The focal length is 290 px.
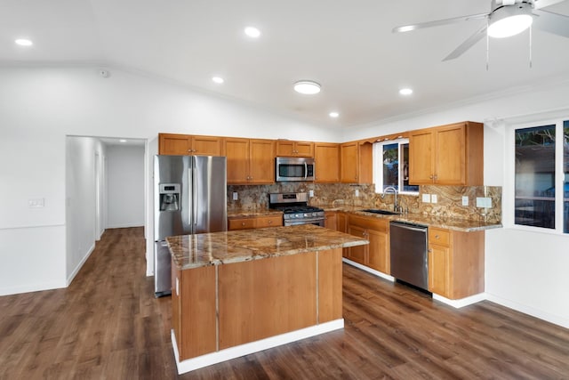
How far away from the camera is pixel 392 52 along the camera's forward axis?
2779mm

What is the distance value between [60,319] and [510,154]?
5314 millimetres

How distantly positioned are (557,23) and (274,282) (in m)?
2.50

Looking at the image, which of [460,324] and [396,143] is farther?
[396,143]

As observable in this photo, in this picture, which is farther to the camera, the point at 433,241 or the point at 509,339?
the point at 433,241

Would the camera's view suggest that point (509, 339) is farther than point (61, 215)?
No

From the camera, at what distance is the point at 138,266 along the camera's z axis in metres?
4.98

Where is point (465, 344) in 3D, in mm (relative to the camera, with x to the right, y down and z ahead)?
(1602, 1370, 2590)

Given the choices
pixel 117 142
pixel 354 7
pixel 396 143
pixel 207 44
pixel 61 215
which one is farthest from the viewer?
pixel 117 142

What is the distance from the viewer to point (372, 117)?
16.3ft

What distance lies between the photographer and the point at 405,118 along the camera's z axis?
4.64 m

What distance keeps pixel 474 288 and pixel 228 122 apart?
13.7ft

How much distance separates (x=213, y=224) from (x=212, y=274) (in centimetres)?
174

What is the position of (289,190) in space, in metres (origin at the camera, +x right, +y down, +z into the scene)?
(0.09, 0.02, 5.54)

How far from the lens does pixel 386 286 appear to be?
13.1 ft

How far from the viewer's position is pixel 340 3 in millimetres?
2182

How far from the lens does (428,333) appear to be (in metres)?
2.79

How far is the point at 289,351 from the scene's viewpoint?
2.52m

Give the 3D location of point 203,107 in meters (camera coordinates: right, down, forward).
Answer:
(-1.30, -1.33, 4.69)

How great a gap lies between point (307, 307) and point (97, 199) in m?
6.39

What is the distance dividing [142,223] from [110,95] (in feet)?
19.2

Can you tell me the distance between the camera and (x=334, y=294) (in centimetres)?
287

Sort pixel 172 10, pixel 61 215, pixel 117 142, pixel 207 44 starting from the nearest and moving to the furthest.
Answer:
pixel 172 10 < pixel 207 44 < pixel 61 215 < pixel 117 142
